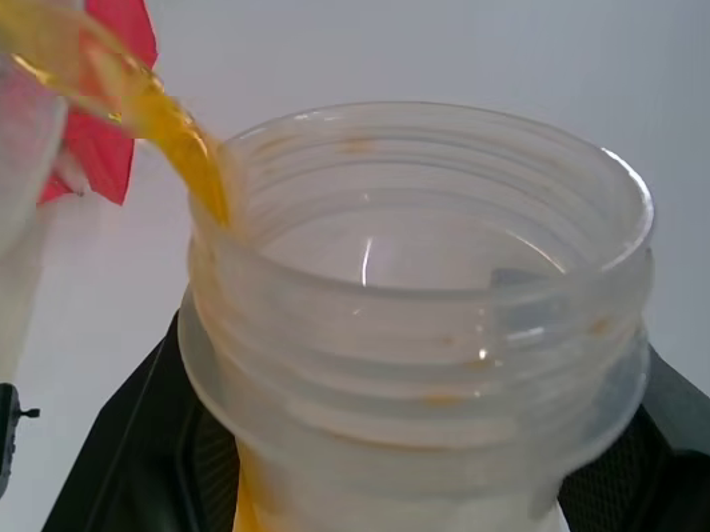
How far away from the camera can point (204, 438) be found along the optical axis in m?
0.063

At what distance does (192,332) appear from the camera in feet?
0.226

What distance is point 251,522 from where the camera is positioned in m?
0.076

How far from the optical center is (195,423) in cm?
6.2

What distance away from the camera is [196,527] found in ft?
0.211

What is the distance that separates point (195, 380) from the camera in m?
0.067

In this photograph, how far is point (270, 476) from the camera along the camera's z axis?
6.6 cm

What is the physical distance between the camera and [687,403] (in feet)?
0.224

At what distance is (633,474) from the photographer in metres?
0.067
